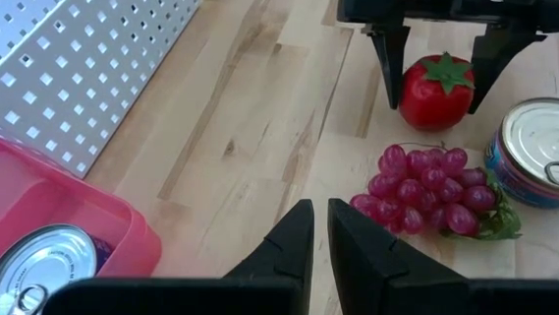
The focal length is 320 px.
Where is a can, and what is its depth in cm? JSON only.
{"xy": [545, 147], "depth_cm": 24.6}
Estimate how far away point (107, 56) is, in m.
0.31
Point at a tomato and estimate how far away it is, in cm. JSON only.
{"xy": [438, 79], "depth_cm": 26.2}
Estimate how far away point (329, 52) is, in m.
0.37
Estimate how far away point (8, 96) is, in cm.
23.3
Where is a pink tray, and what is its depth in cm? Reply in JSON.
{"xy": [29, 196], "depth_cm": 30.8}
